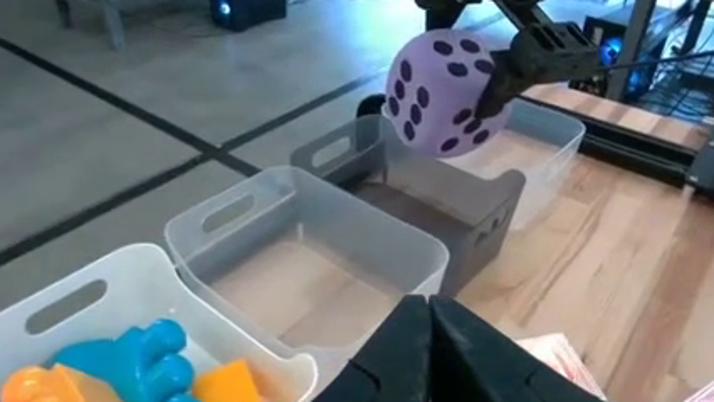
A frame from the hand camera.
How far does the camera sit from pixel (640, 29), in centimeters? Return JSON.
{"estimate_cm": 174.4}

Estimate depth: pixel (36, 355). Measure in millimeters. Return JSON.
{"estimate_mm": 376}

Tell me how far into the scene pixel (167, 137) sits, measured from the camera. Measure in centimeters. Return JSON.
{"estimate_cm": 247.4}

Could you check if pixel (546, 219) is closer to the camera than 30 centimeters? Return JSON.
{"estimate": false}

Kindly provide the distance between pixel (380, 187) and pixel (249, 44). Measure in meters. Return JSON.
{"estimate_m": 3.058}

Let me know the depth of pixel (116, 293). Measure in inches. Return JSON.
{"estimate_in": 16.2}

